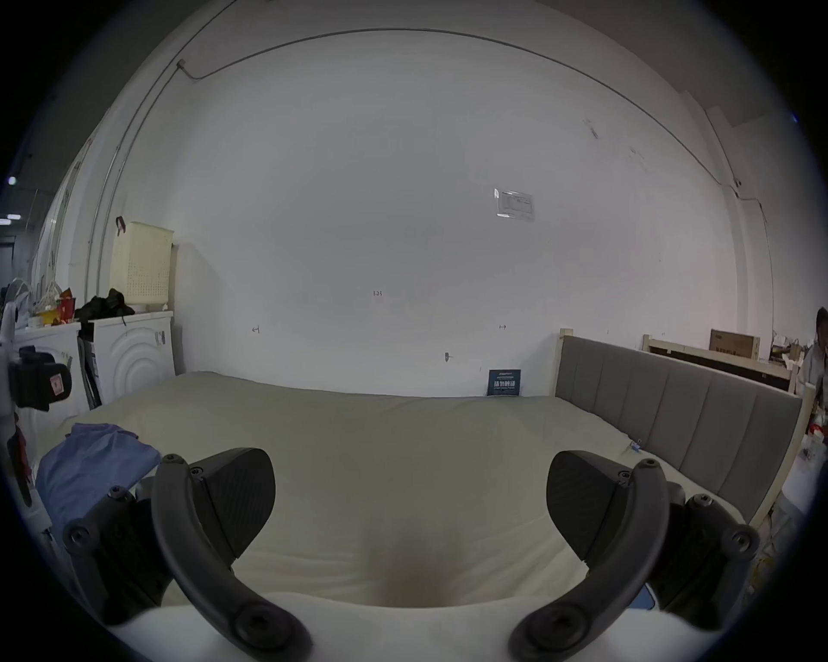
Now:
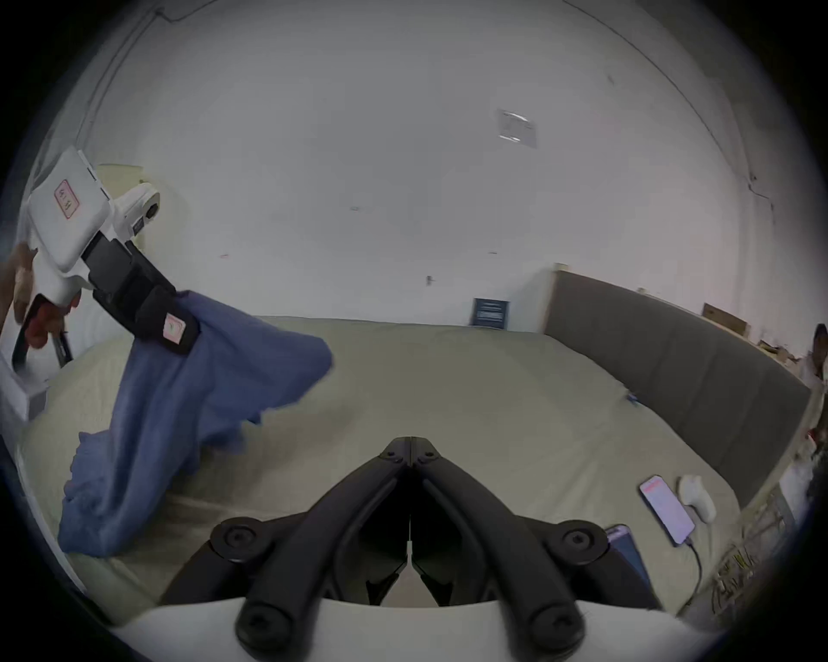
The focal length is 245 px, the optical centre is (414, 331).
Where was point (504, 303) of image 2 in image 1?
[516, 372]
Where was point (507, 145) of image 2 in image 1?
[509, 224]
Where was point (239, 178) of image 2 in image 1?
[270, 259]
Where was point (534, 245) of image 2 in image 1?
[540, 314]
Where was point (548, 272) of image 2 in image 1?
[555, 337]
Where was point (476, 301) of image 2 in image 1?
[491, 373]
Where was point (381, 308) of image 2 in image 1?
[404, 384]
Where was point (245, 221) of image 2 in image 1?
[277, 300]
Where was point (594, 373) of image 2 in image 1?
[599, 429]
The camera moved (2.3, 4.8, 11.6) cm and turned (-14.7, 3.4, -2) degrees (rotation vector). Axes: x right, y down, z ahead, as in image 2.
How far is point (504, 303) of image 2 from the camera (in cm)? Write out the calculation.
Same point in image 1: (516, 372)
Lens distortion: small
Without the rotation = (516, 372) rotated by (14.7, -3.4, 2) degrees = (498, 312)
Disparity in y = 312 - 303 = 9 px, too small to triangulate
Depth by eye: about 110.7 cm
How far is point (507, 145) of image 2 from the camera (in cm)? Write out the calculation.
Same point in image 1: (509, 224)
Lens distortion: too large to triangulate
Depth by eye: about 84.7 cm
